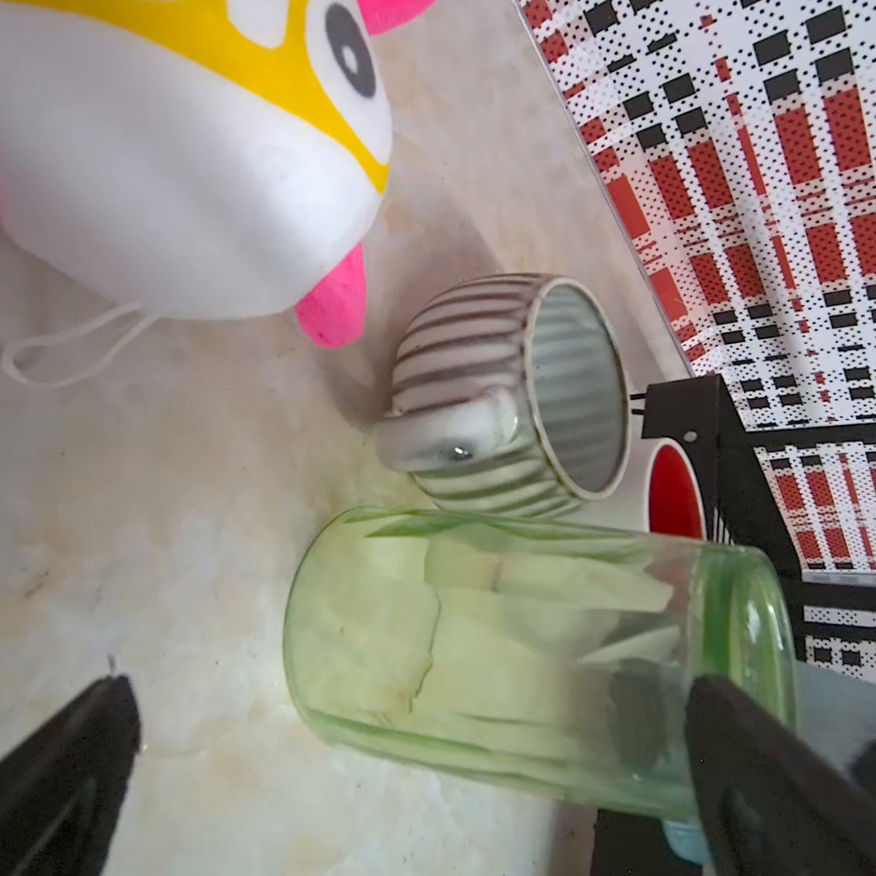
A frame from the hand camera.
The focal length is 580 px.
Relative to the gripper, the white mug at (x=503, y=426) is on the right.
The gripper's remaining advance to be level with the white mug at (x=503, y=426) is 105 millimeters.
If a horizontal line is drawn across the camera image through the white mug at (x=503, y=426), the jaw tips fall below it.
